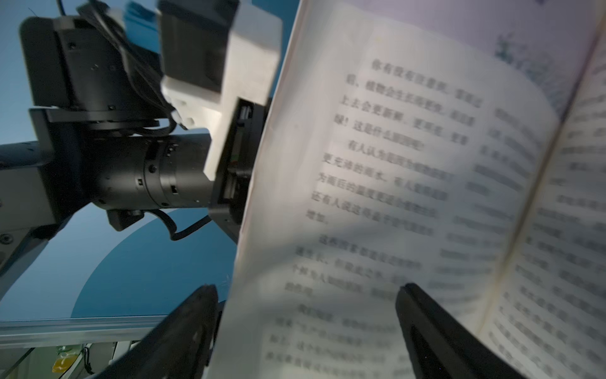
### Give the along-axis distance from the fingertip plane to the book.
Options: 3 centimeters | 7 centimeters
3 centimeters

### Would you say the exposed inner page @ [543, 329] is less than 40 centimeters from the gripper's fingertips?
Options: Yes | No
Yes

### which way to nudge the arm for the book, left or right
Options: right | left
right

